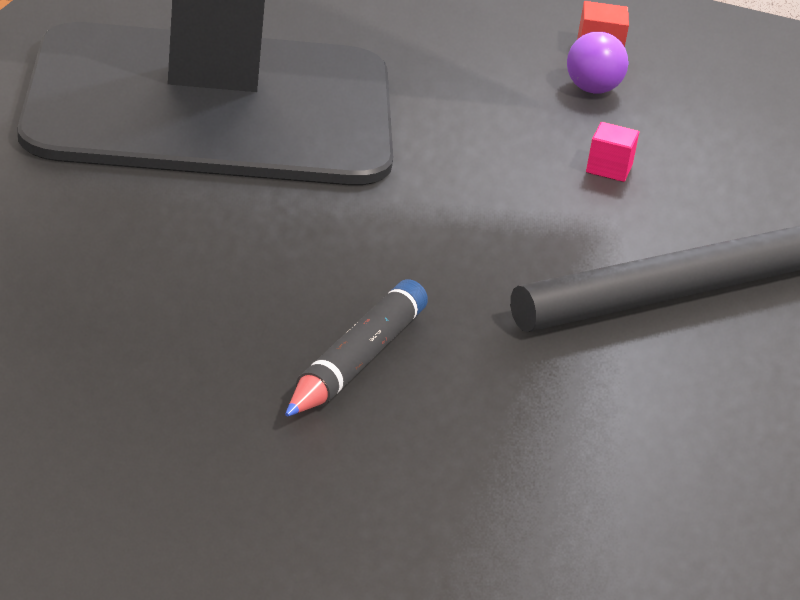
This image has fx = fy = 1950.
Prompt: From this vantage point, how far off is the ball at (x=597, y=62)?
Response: 124.8 cm

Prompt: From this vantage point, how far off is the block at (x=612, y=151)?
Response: 116.9 cm

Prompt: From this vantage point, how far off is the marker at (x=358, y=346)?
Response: 96.6 cm

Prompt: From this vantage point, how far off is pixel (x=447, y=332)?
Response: 101.8 cm

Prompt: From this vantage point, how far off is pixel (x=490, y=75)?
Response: 128.0 cm

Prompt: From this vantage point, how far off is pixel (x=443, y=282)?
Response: 105.9 cm

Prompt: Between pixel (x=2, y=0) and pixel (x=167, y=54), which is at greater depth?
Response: pixel (x=2, y=0)

